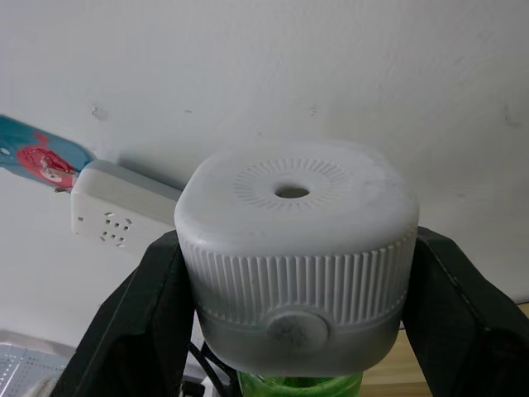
Do you know how wide the mosquito repellent heater is, in millimetres? Roughly is fine. Leave out the unit.
50
